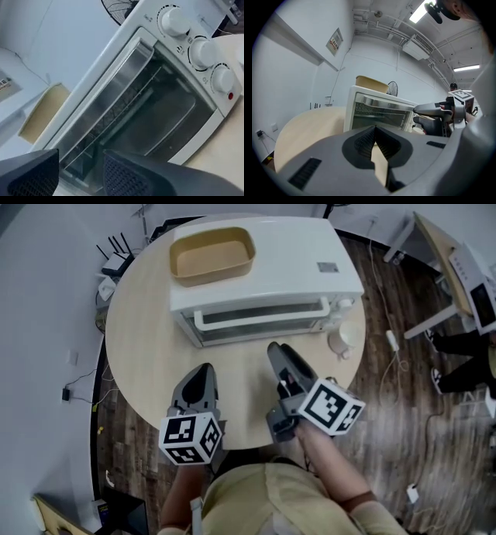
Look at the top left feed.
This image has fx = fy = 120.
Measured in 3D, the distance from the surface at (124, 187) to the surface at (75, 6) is 179.6 centimetres.
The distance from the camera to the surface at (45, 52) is 149.1 centimetres.
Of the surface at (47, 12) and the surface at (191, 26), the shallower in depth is the surface at (191, 26).
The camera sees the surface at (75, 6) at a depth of 126.2 centimetres.
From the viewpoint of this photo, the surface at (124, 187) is 8.1 centimetres away.
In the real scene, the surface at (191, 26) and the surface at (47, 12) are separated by 188.0 centimetres, point to point.
